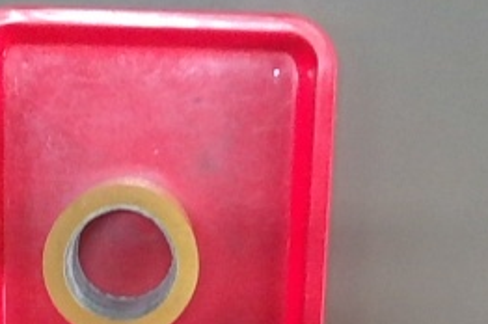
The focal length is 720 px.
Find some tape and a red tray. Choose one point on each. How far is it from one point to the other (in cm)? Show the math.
Tape: at (123, 319), depth ≈ 51.0 cm
Red tray: at (174, 127), depth ≈ 54.1 cm
Difference across the image ≈ 14.3 cm
Depth difference = 54.1 − 51.0 = 3.1 cm
Straight-line distance = √(difference across the image² + depth difference²) = √(14.3² + 3.1²) = 14.6 cm
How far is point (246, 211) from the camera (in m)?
0.550
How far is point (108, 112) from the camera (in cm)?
53.9
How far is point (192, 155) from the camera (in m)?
0.544
